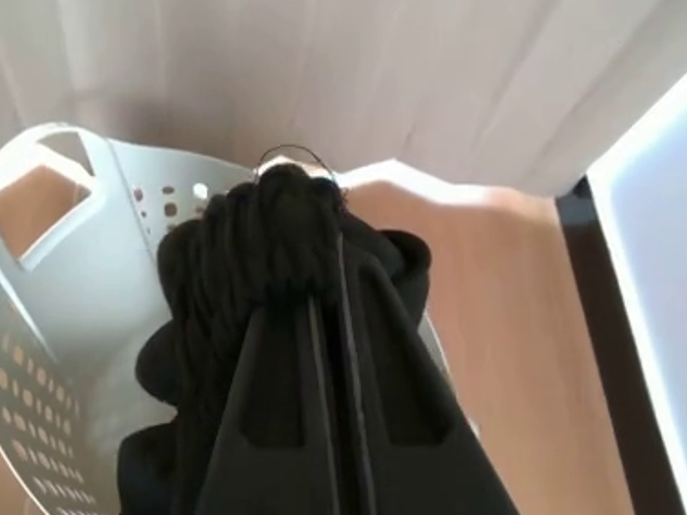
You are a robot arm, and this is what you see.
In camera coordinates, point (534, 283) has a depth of 1.04 metres.
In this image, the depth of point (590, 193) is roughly 1.05 metres.
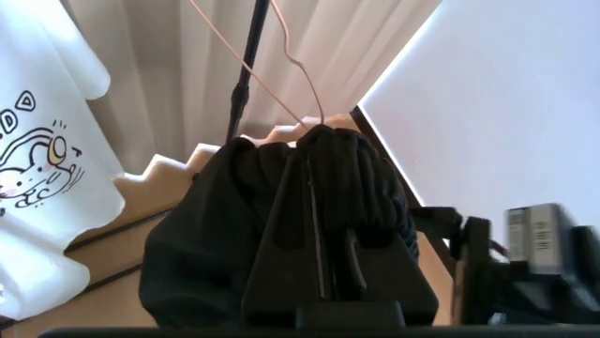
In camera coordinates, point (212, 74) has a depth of 1.01 metres.
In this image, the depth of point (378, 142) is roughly 1.72 metres.
